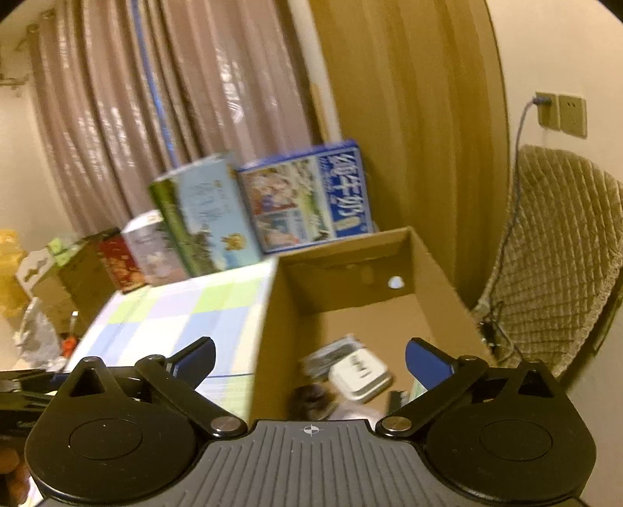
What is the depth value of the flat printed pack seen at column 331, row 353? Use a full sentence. The flat printed pack seen at column 331, row 353 is at a depth of 39.4cm.
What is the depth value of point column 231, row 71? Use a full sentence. Point column 231, row 71 is at a depth of 118.4cm.
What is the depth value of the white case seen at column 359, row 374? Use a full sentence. The white case seen at column 359, row 374 is at a depth of 34.7cm.
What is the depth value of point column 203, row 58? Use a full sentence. Point column 203, row 58 is at a depth of 115.1cm.
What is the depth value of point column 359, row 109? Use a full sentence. Point column 359, row 109 is at a depth of 62.5cm.
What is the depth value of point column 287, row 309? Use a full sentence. Point column 287, row 309 is at a depth of 43.9cm.
